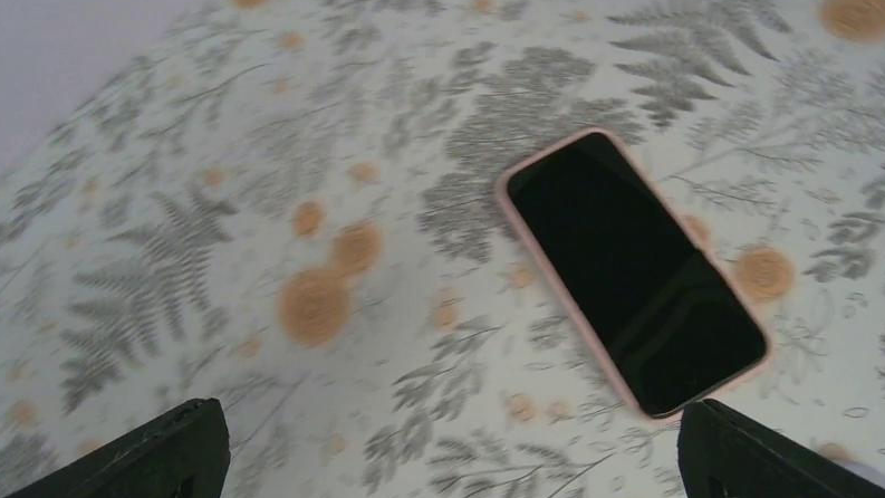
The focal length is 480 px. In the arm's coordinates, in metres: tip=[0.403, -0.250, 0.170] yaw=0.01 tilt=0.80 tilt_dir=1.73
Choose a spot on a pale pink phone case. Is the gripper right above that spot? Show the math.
Pale pink phone case: at (589, 335)
Spot straight below the gripper: (506, 427)
Offset right in the picture ~ 0.044 m
Offset up in the picture ~ 0.043 m
Picture right, in the arm's axes = (cos(yaw), sin(yaw)) = (cos(0.01), sin(0.01)) = (1.000, 0.010)
Picture up, in the arm's axes = (-sin(yaw), cos(yaw)) = (-0.010, 1.000)
Move = offset right * picture right + offset up * picture up = 0.044 * (1.000, 0.010) + 0.043 * (-0.010, 1.000) = (0.044, 0.043) m
New position = tip + move = (0.403, -0.250) + (0.044, 0.043) = (0.447, -0.207) m
Distance to move = sqrt(0.044**2 + 0.043**2) = 0.062 m
Lined up (within 0.02 m)? 0.062 >= 0.02, so no
